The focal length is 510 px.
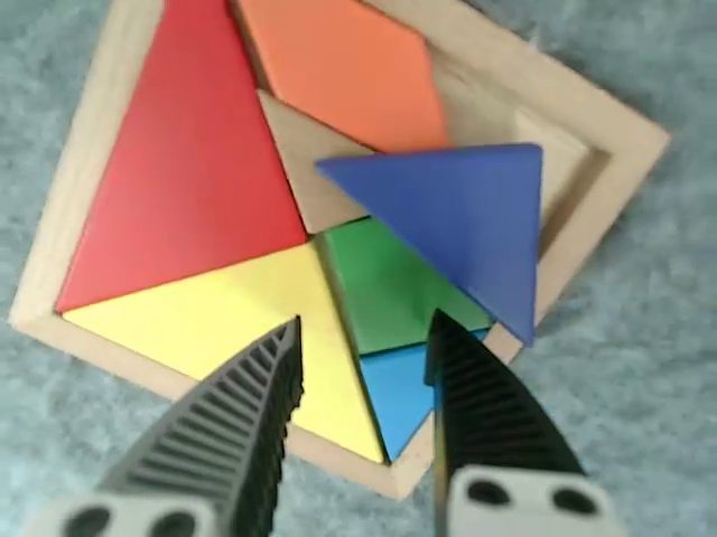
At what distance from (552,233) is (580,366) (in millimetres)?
42

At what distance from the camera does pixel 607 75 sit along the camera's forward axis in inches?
4.13

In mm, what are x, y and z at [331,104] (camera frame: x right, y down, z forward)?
(-3, -32, 102)

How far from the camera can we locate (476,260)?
111 millimetres

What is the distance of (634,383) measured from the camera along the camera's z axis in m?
0.137

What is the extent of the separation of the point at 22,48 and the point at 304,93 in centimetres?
6.0

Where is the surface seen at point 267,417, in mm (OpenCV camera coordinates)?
(-15, 29, 93)

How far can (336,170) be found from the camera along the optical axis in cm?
10.3

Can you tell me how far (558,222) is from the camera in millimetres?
113

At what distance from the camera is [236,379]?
9.9 centimetres

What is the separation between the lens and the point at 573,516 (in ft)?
0.231

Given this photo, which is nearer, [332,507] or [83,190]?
[83,190]

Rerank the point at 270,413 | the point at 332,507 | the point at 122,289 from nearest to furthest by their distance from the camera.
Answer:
the point at 270,413, the point at 122,289, the point at 332,507

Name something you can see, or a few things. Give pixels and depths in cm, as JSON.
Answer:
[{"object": "yellow triangle", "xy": [224, 337], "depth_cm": 12.3}, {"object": "red triangle", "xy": [191, 169], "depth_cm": 10.8}, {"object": "wooden tray", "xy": [504, 102], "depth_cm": 10.5}, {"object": "orange parallelogram", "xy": [348, 68], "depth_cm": 10.0}, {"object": "light blue triangle", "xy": [399, 396], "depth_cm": 13.3}, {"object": "dark blue triangle", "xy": [458, 219], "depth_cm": 10.8}]

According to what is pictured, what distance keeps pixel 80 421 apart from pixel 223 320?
6.0cm

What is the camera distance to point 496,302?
11.4 cm

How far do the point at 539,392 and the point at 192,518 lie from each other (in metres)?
0.099
